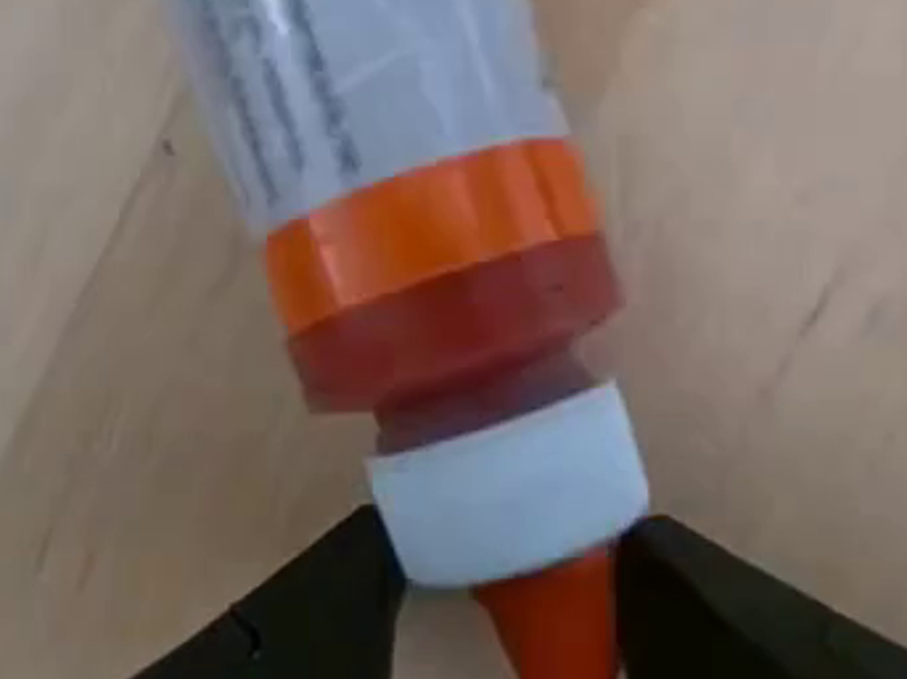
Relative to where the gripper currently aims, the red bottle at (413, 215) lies 0.5 in left and 1.7 in up.
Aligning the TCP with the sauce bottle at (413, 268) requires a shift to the left.
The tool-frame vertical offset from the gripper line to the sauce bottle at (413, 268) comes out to 1.5 in up.
